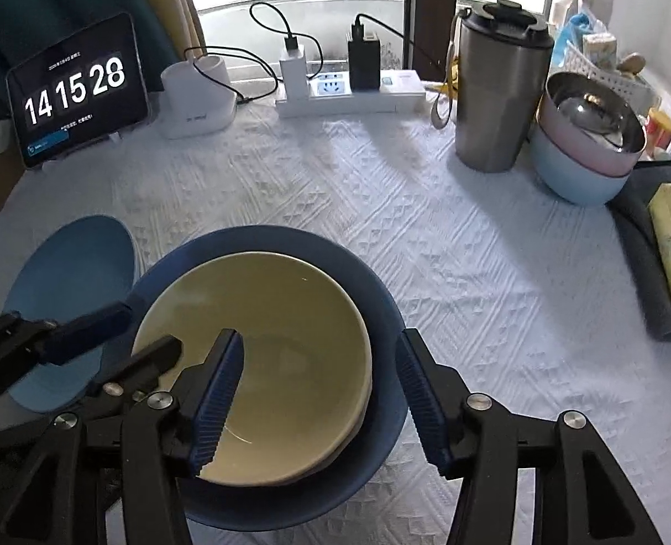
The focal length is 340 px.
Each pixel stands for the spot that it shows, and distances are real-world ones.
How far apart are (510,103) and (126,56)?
47.8cm

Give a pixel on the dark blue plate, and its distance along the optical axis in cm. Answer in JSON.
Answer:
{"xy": [379, 305], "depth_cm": 16.9}

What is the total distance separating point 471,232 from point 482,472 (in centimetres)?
25.7

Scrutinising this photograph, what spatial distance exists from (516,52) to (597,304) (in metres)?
0.224

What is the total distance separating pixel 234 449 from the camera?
0.512 feet

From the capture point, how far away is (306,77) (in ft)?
1.132

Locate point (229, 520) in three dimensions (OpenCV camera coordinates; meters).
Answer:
(-0.044, 0.111, 0.115)

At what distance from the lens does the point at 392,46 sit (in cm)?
145.6

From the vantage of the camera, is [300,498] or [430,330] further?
[430,330]

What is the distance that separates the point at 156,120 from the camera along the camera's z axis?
0.406 meters

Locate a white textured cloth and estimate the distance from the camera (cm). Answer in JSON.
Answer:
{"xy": [434, 228], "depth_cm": 29.1}

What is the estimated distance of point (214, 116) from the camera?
0.384 metres

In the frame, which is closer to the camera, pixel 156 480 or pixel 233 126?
pixel 156 480

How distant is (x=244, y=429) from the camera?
17.3 centimetres

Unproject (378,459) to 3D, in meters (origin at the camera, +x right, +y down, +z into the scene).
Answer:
(0.019, 0.082, 0.131)

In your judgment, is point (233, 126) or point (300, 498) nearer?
point (300, 498)

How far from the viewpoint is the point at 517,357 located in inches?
8.86

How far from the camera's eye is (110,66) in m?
0.333

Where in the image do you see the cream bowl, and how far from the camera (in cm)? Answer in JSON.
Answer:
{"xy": [257, 360], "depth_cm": 19.4}

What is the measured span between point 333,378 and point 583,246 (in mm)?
271

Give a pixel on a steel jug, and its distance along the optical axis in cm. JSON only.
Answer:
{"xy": [498, 89], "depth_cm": 23.9}
